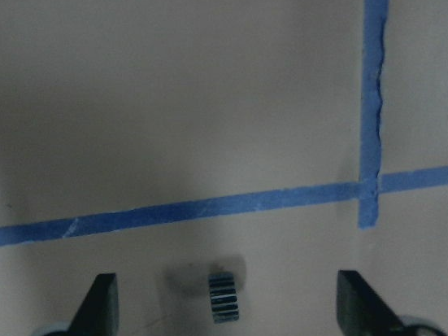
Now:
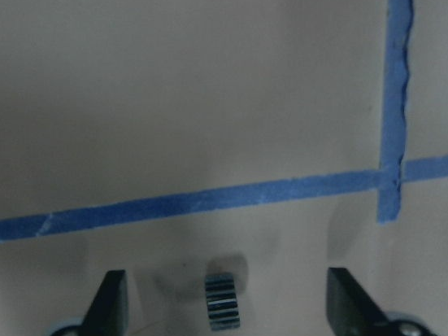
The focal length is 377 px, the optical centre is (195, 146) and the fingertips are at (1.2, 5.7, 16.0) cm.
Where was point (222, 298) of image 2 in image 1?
[223, 293]
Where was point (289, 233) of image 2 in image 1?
[282, 237]
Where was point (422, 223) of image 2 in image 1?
[397, 229]
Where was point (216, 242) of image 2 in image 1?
[219, 245]
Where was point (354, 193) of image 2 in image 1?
[338, 202]
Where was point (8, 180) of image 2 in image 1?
[41, 189]
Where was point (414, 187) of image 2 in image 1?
[389, 197]
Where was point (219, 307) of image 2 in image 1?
[221, 301]
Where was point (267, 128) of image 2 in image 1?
[263, 146]
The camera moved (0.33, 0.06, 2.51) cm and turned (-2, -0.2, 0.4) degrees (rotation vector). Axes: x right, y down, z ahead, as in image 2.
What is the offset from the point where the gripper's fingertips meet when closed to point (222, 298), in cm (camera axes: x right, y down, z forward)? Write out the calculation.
Match in image 1: (223, 293)
Lens distortion: small
Without the rotation = (223, 293) rotated by (2, 0.2, -0.4) degrees = (225, 278)
Shift in y = 278 - 298 = -20 px
Pixels from centre = 278 - 146 = 132 px
Depth = (focal length * move down - pixels from centre * move ahead) / shift = (377 * 0.06 - 132 * 2.51) / (-20) = (22.62 - 331.32) / (-20) = -308.7 / (-20) = 15.4 cm
Right of the camera = (x - centre x) * depth / focal length = (222 - 195) * 15.4 / 377 = 1.1 cm
Down from the camera = (y - centre y) * depth / focal length = (298 - 146) * 15.4 / 377 = 6.2 cm
From the fingertips = (right, down, depth) - fingertips = (1.1, 6.2, 15.4) - (1.2, 5.7, 16.0) = (-0.1, 0.5, -0.6) cm
Between the fingers? yes
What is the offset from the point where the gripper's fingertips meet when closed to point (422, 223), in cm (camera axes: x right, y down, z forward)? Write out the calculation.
Match in image 1: (397, 229)
Lens distortion: small
Without the rotation = (397, 229) rotated by (2, 0.2, -0.4) degrees = (398, 214)
Shift in x = 398 - 422 = -24 px
Pixels from centre = 398 - 195 = 203 px
Depth = (focal length * move right - pixels from centre * move ahead) / shift = (377 * 0.33 - 203 * 2.51) / (-24) = (124.41 - 509.53) / (-24) = -385.12 / (-24) = 16.0 cm
Right of the camera = (x - centre x) * depth / focal length = (422 - 195) * 16.0 / 377 = 9.6 cm
Down from the camera = (y - centre y) * depth / focal length = (223 - 146) * 16.0 / 377 = 3.3 cm
From the fingertips = (right, down, depth) - fingertips = (9.6, 3.3, 16.0) - (1.2, 5.7, 16.0) = (8.4, -2.4, 0.0) cm
Between the fingers? no
